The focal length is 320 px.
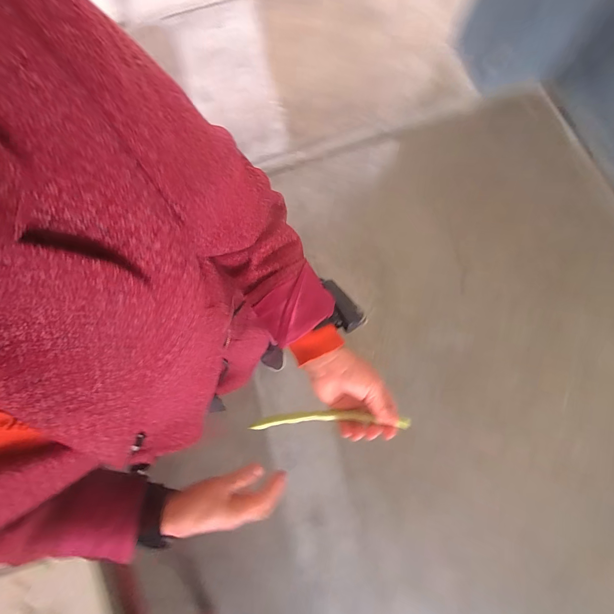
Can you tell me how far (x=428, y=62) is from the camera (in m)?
1.506

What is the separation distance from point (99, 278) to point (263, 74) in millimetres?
1784

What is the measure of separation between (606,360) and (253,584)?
1.776 metres

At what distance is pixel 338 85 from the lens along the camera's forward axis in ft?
4.972

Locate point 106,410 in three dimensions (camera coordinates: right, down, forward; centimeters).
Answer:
(-12.9, 6.7, 20.5)

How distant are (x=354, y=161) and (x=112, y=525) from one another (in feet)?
4.814

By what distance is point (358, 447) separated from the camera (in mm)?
1240

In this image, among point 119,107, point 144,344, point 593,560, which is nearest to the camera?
point 119,107

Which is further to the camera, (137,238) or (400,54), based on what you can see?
(400,54)

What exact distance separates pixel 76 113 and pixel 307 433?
1.305 meters

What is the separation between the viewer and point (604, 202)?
4.664 feet

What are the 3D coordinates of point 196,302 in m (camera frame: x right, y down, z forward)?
(-0.069, -0.003, 0.199)

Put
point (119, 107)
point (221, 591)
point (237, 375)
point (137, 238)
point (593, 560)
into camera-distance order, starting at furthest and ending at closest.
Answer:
point (593, 560) > point (221, 591) > point (237, 375) > point (137, 238) > point (119, 107)

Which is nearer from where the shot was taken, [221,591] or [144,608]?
[144,608]

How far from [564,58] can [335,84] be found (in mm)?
920

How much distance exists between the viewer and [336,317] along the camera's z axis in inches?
15.58

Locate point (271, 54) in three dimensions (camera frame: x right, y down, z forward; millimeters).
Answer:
(-169, -1213, 1530)

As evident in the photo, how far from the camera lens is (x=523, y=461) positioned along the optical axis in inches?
57.62

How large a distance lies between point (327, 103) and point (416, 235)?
0.713 m

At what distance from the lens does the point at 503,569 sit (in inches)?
49.51

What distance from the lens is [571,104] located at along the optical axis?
4.476 feet

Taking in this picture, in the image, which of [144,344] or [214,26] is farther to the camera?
[214,26]

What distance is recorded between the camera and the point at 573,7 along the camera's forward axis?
111.5cm
